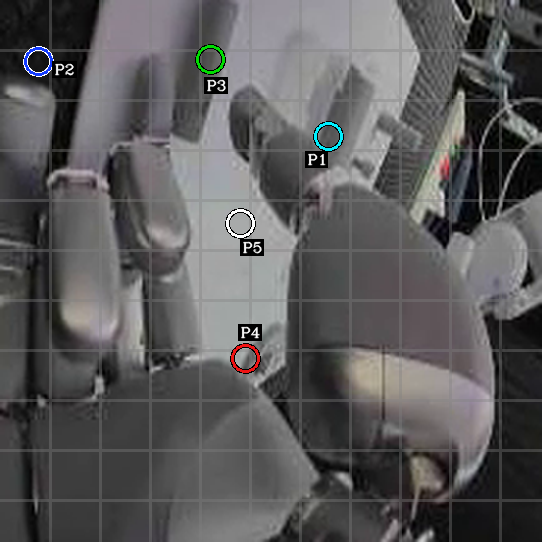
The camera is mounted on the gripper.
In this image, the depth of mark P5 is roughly 21.1 cm.
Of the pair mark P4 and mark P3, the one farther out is mark P4.
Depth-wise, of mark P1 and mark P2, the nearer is mark P2.
